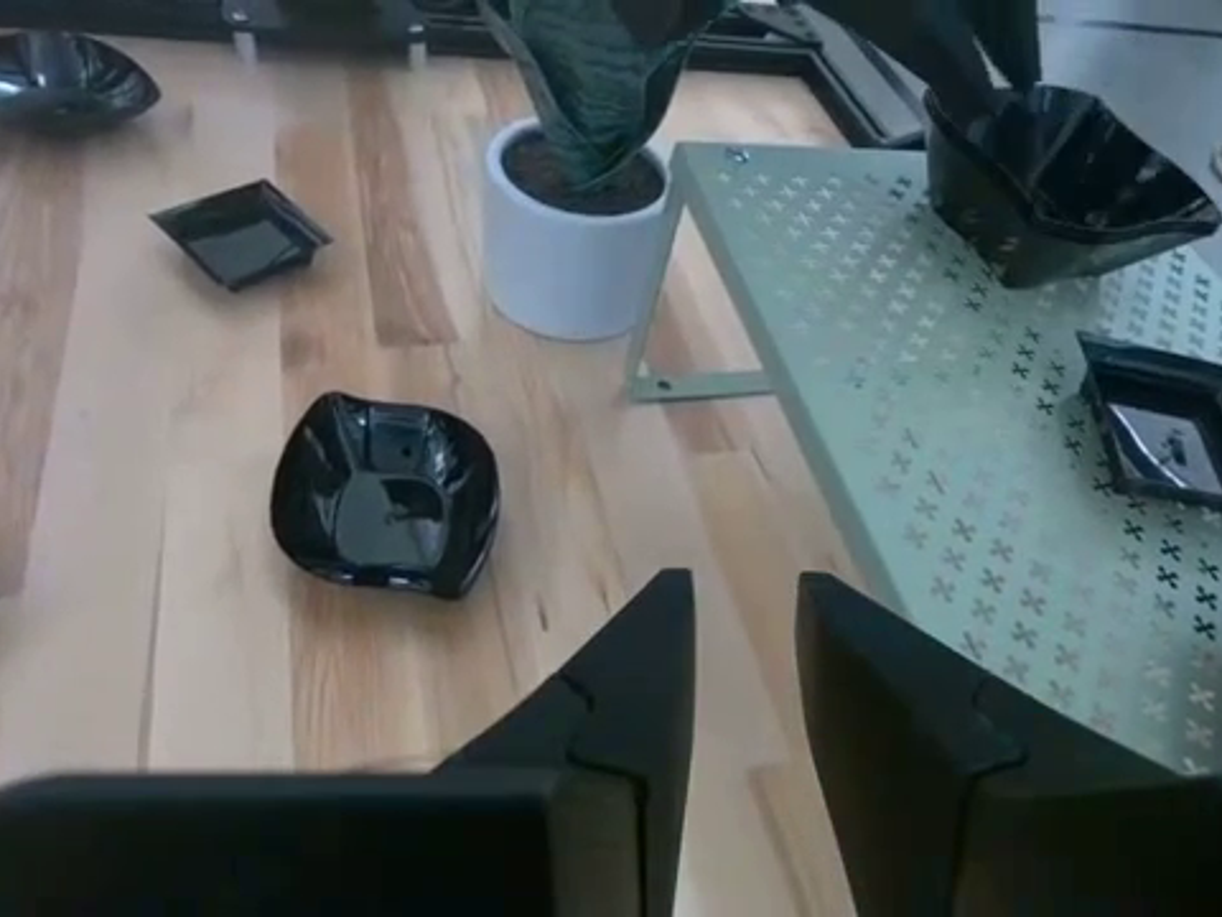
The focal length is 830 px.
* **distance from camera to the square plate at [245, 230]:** 0.421 m.
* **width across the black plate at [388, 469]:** 0.087 m.
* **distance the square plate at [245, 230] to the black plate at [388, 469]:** 0.180 m.
